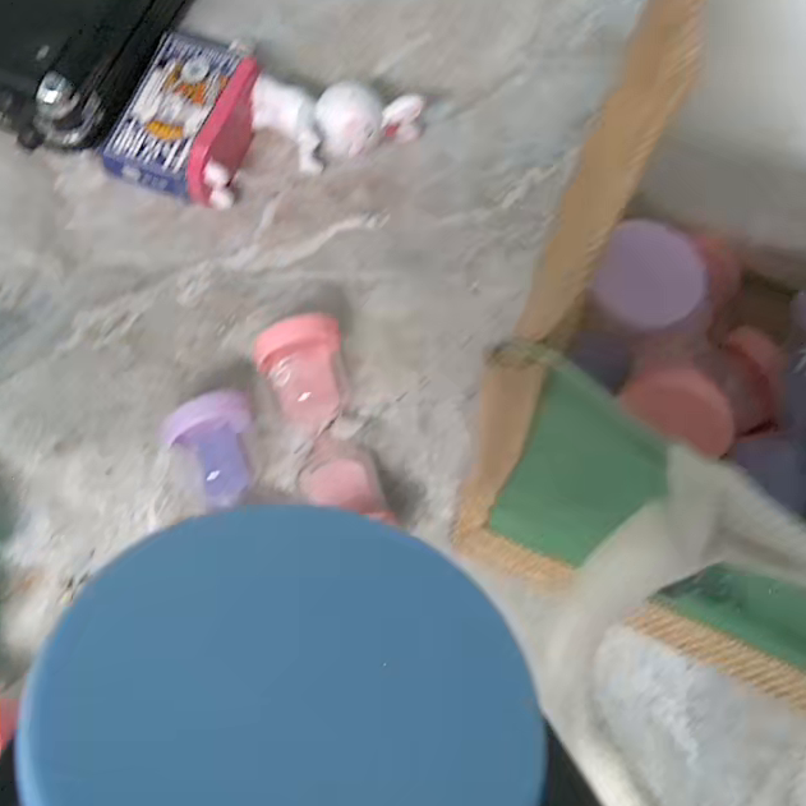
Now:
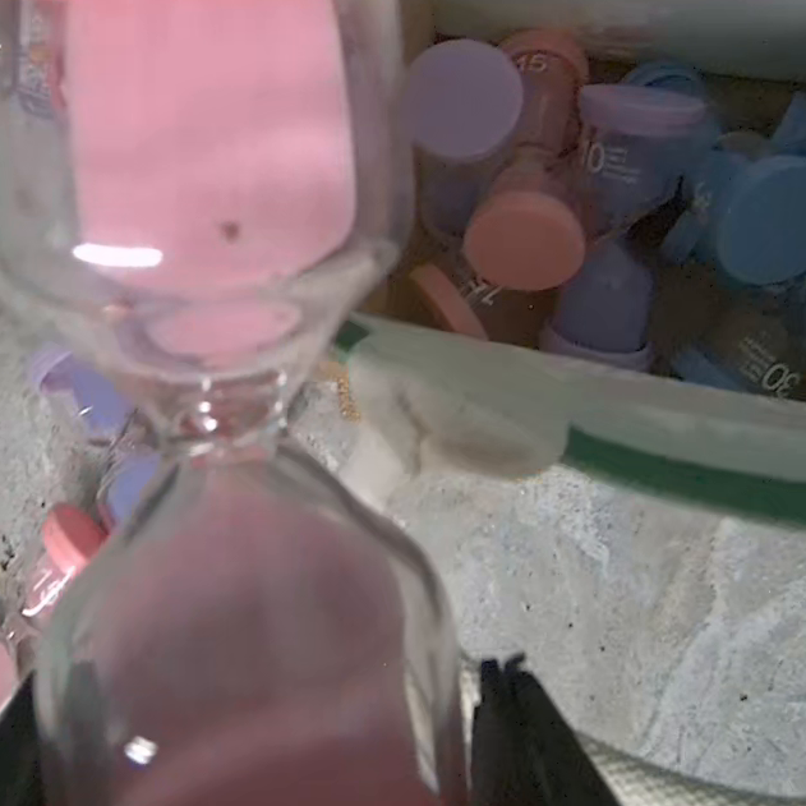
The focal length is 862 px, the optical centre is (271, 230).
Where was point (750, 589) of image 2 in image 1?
out of view
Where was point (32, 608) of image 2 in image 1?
hidden
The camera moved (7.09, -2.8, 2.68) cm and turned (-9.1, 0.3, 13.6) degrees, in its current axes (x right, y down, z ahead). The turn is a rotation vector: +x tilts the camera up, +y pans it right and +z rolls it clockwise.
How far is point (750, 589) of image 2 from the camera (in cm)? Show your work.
Same point in image 1: out of view, so can't triangulate
Depth by eye ~ 33.6 cm
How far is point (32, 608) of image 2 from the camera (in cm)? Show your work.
Same point in image 1: hidden, so can't triangulate
Depth by eye ~ 37.1 cm
